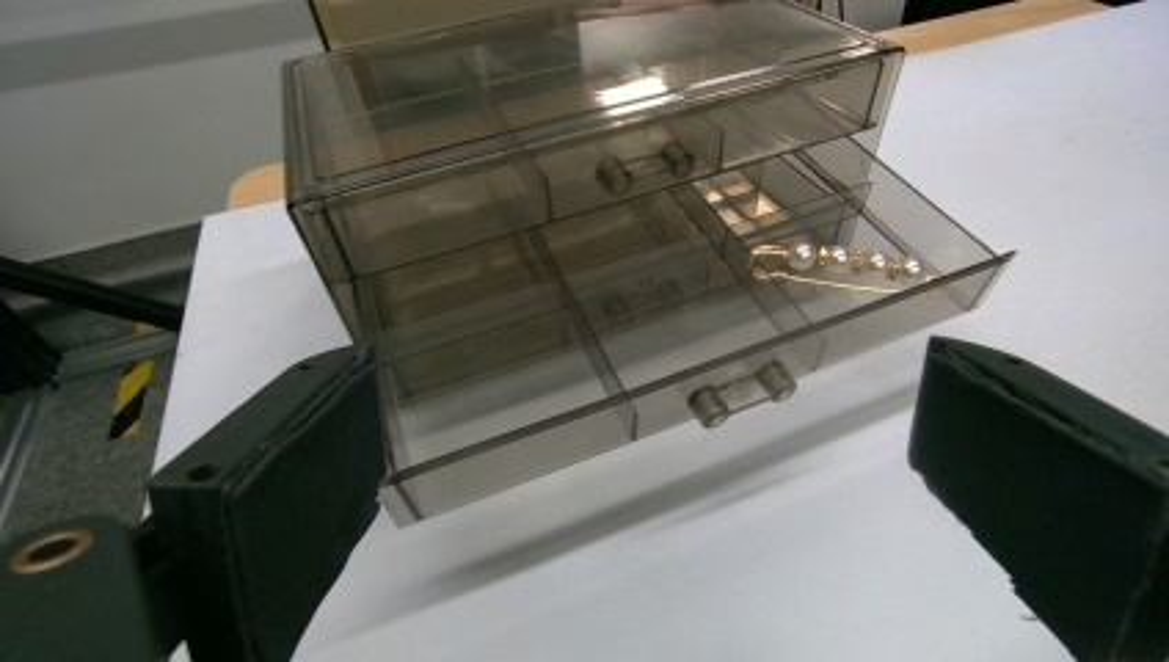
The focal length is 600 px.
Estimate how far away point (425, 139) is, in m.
0.205
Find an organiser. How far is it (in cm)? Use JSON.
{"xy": [618, 235], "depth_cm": 23.6}
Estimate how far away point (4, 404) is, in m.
1.068
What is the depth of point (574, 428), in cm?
18.2
